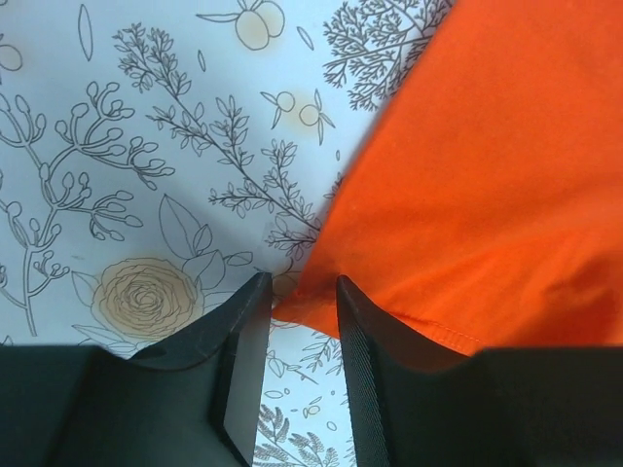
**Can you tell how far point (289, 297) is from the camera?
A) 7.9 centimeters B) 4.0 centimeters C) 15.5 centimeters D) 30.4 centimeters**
C

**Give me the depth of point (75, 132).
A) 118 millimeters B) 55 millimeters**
A

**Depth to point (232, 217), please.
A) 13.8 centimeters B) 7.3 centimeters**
A

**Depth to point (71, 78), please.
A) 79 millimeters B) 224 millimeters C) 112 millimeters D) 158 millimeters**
C

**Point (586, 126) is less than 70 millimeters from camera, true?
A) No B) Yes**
A

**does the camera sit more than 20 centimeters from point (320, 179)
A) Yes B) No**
B

